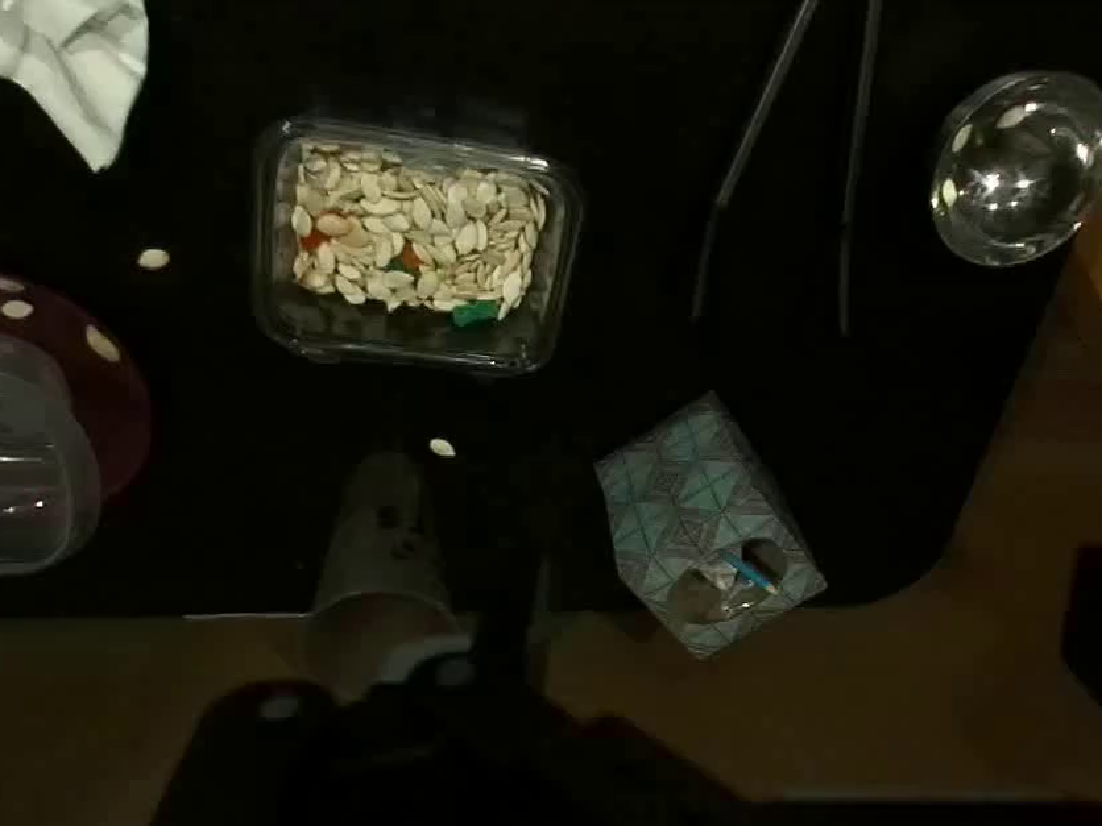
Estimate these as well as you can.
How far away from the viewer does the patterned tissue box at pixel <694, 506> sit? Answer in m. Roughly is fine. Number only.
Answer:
0.67
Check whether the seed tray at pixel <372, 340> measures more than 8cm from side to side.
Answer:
yes
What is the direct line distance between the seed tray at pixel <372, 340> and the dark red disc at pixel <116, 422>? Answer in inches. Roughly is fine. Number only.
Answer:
8
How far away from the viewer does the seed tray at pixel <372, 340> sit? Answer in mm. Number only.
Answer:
615
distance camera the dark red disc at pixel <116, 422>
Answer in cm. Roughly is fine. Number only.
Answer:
66
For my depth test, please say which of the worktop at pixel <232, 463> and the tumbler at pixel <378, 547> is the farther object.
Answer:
worktop
